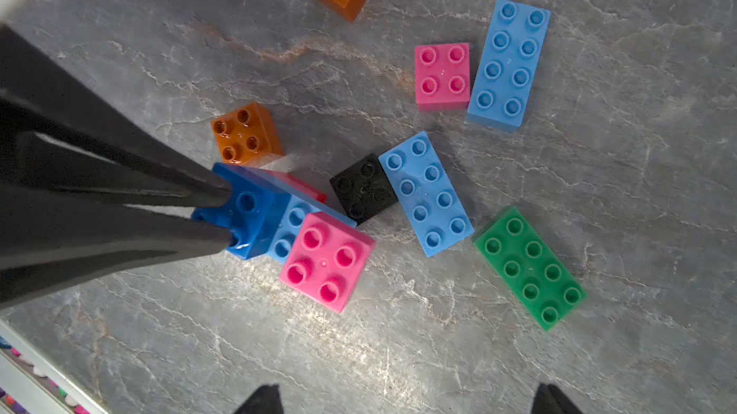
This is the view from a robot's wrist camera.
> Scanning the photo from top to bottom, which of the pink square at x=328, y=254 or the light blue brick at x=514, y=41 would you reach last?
the pink square
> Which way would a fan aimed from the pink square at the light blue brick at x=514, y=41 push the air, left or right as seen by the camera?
right
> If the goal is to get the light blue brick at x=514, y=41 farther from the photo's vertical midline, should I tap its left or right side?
left
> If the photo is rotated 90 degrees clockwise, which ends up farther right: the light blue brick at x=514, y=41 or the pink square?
the light blue brick
